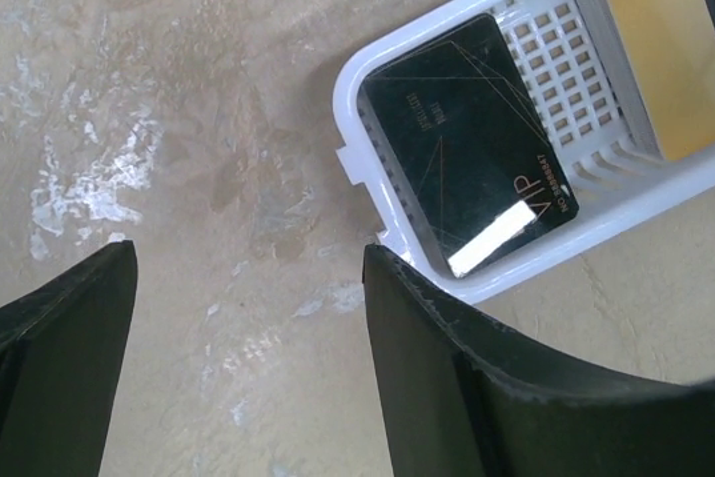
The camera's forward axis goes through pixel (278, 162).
[request] Hey, could you tell me where the black card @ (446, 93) sits relative to the gripper camera? Give me x, y, z in millimetres, with the axes defined as x right, y up, z backward.
[reply] (62, 25, -210)
